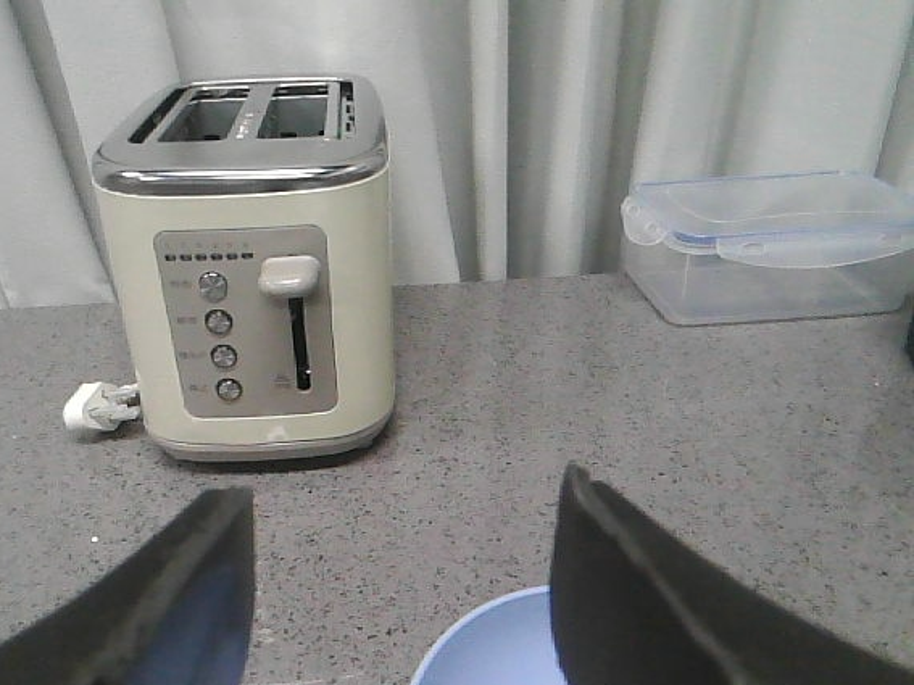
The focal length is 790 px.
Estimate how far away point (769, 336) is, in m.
0.59
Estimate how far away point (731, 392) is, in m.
0.52
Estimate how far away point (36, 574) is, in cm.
39.9
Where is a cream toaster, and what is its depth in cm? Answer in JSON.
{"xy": [242, 189], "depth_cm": 37.3}
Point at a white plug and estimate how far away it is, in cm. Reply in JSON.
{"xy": [99, 406], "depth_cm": 48.8}
